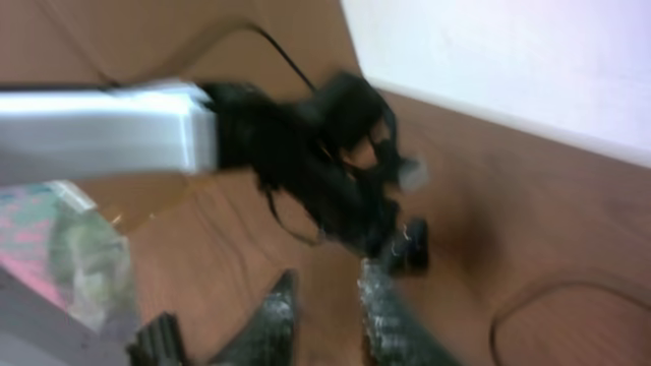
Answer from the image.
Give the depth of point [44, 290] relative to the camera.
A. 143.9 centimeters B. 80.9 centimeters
B.
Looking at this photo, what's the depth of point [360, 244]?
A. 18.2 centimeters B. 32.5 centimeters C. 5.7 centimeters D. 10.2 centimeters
B.
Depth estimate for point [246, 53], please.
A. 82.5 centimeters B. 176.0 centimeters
A.
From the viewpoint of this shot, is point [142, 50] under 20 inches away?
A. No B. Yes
A.
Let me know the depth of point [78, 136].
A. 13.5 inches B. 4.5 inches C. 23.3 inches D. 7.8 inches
D.
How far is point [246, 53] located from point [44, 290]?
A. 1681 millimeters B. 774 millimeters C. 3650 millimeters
B.
